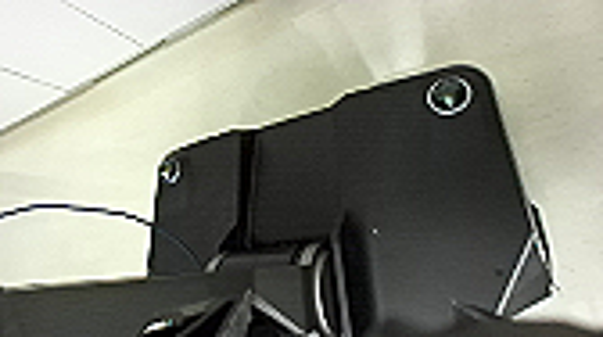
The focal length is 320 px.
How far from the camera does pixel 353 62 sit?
836 mm

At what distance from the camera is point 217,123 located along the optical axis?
3.314 feet

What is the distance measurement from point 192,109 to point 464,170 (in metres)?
0.886

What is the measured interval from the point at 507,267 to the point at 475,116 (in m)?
0.192

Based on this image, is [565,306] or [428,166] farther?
[565,306]

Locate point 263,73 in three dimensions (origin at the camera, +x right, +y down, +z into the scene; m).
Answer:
(-0.109, -0.280, 0.954)

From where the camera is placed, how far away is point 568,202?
1.920ft

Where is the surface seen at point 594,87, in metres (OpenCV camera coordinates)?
(0.545, -0.150, 0.602)

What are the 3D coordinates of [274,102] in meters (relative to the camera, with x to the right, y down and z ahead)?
(-0.075, -0.189, 0.926)

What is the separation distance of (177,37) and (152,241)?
2.639 feet

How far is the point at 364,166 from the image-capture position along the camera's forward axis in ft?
1.561

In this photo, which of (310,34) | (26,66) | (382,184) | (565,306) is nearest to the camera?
(382,184)

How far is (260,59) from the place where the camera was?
965mm

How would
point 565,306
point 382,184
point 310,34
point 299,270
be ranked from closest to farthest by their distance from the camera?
point 299,270 → point 382,184 → point 565,306 → point 310,34

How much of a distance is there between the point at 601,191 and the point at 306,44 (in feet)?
2.364

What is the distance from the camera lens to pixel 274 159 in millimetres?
615

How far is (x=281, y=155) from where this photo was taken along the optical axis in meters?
0.609

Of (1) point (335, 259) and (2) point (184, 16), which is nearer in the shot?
(1) point (335, 259)

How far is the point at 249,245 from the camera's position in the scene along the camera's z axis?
56.6 centimetres

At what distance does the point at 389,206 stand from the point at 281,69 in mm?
608

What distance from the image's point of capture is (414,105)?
0.466 metres

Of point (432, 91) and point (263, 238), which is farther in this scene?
point (263, 238)

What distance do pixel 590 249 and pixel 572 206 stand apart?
77mm
